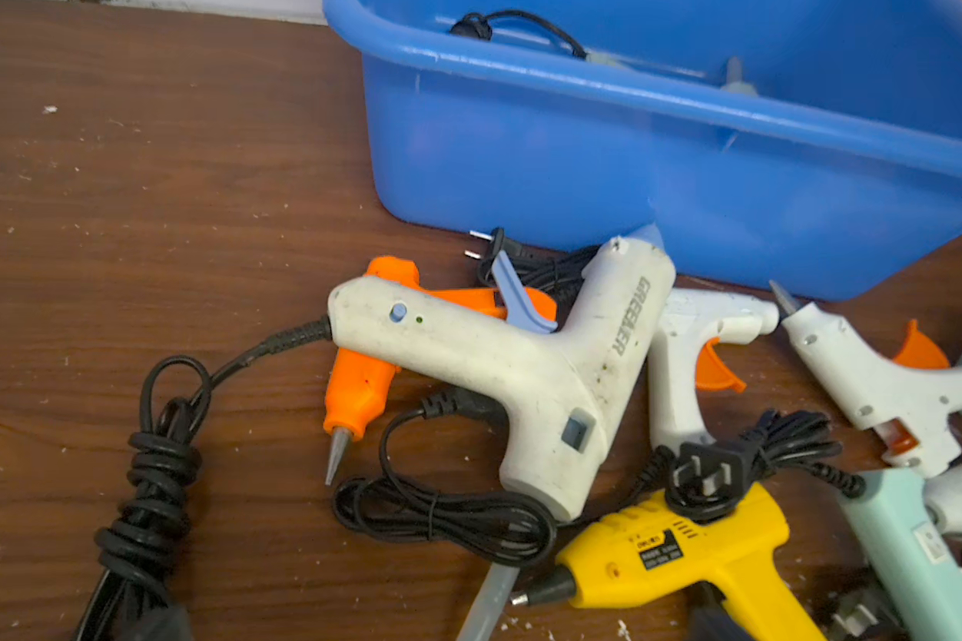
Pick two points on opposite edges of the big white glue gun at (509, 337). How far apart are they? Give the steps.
Actual size ≈ 12.4 cm
Endpoints: (383, 279), (629, 393)
Size in the image = √((629 − 383)² + (393 − 279)²) = 271 px
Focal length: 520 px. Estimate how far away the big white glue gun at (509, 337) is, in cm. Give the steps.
Depth = focal length × actual size ÷ size in the image = 520 × 12.4 ÷ 271 = 23.8 cm
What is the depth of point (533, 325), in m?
0.25
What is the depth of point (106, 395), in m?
0.25
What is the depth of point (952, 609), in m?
0.22
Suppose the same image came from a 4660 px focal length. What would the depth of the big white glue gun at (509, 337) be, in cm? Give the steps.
Depth = focal length × actual size ÷ size in the image = 4660 × 12.4 ÷ 271 = 213.2 cm
